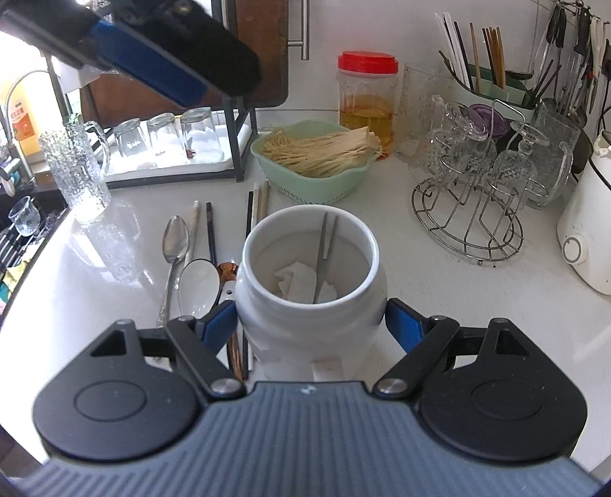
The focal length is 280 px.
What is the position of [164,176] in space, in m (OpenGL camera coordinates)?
(-0.229, 0.099, -0.389)

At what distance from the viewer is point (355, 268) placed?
0.145 meters

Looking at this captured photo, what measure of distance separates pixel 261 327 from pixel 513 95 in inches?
20.10

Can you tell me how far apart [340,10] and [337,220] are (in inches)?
16.27

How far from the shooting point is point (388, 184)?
0.389 meters

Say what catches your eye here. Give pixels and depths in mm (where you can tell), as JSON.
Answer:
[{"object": "utensil holder", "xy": [493, 80], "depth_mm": 342}, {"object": "small two-pronged metal fork", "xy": [323, 260], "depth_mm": 154}, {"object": "metal spoon", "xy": [174, 249], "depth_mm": 299}, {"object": "glass mug", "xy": [80, 172]}, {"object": "red-lidded jar", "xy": [367, 96], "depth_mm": 370}, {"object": "copper spoon", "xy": [228, 272], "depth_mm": 268}]

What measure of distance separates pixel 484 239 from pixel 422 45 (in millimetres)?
339

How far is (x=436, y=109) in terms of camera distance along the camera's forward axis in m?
0.336

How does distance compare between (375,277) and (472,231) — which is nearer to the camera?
(375,277)

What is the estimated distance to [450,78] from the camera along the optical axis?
348 millimetres

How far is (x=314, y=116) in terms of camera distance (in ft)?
1.616

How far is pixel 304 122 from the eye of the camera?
0.395 metres

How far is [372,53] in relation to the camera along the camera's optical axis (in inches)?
14.32

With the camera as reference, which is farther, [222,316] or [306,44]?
[306,44]

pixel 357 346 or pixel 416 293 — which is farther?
pixel 416 293

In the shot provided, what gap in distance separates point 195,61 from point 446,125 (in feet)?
1.037

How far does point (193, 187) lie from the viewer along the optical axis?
38.8 centimetres

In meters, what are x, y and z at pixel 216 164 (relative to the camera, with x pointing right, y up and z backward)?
(-0.141, 0.113, -0.392)
